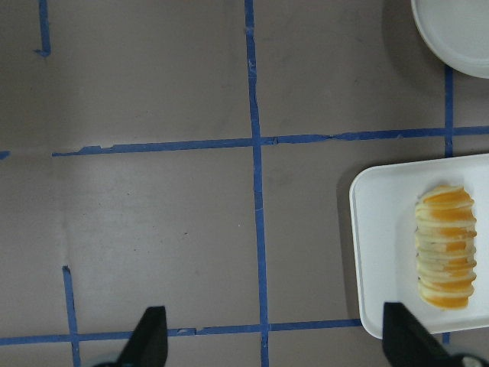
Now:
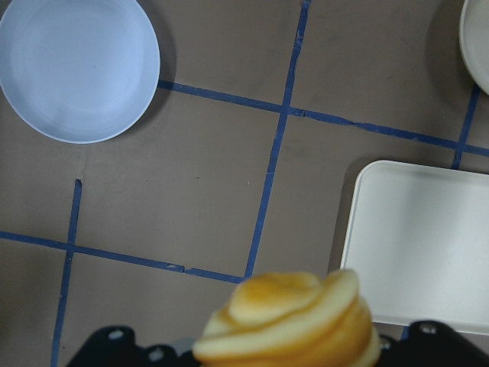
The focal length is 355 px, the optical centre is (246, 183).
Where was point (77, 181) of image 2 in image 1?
[64, 268]
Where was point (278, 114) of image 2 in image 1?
[251, 147]
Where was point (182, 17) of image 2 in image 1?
[128, 76]
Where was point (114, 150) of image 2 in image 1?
[94, 227]
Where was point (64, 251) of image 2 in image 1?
[69, 343]
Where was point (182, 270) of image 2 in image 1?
[195, 332]
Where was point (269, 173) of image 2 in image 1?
[257, 209]
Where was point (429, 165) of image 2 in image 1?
[422, 159]
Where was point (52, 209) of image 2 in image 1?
[46, 303]
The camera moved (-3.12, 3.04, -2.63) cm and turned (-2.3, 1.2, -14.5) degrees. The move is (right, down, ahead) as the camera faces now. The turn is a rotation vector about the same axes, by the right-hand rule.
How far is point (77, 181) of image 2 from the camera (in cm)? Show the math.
Match in image 1: (64, 268)
Lens distortion: small
With the camera's turn undone = (64, 268) rotated by (2.3, -1.2, 14.5) degrees = (42, 205)
Shift in x = 42 - 77 = -35 px
Pixels from centre = 42 - 246 = -204 px
Depth = (focal length * move right - pixels from centre * move ahead) / shift = (355 * (-3.12) - (-204) * (-2.63)) / (-35) = (-1107.6 - 536.52) / (-35) = -1644.12 / (-35) = 47.0 cm
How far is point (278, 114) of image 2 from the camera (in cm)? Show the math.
Match in image 1: (251, 147)
Lens distortion: small
With the camera's turn undone = (251, 147) rotated by (2.3, -1.2, 14.5) degrees = (254, 134)
Shift in x = 254 - 278 = -24 px
Pixels from centre = 254 - 246 = 8 px
Depth = (focal length * move right - pixels from centre * move ahead) / shift = (355 * (-3.12) - 8 * (-2.63)) / (-24) = (-1107.6 - (-21.04)) / (-24) = -1086.56 / (-24) = 45.3 cm
